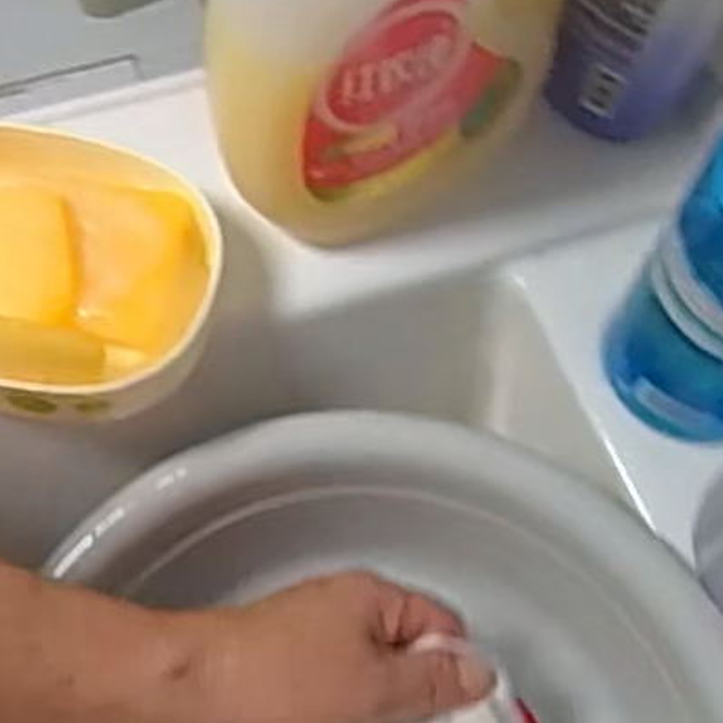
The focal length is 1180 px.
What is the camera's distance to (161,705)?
37.0cm

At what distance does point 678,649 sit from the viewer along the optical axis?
0.433 meters

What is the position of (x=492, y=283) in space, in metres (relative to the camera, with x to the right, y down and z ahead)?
(0.053, -0.032, 0.479)

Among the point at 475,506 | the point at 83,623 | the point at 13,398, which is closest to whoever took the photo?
the point at 83,623

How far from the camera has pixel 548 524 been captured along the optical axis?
1.464ft

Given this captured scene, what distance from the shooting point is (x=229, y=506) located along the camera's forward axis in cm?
47.3

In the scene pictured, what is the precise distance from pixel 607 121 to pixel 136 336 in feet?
0.711

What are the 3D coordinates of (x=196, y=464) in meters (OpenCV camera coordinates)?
(-0.064, 0.040, 0.459)

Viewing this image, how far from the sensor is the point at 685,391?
43.9 centimetres

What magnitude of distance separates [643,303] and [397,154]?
0.104 meters

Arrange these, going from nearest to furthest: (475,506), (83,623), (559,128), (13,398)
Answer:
(83,623) < (13,398) < (475,506) < (559,128)

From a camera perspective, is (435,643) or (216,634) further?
(435,643)

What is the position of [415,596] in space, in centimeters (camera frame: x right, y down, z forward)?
(1.9, 8.4, 43.3)

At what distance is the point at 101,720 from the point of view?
1.211 feet

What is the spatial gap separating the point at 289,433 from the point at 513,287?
0.109 meters

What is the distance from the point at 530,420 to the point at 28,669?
0.789 feet

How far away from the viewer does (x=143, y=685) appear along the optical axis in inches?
14.39

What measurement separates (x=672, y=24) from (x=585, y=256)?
0.099m

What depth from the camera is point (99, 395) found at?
407 millimetres

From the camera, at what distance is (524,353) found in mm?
495

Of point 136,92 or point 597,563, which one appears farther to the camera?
point 136,92

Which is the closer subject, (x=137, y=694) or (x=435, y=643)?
(x=137, y=694)
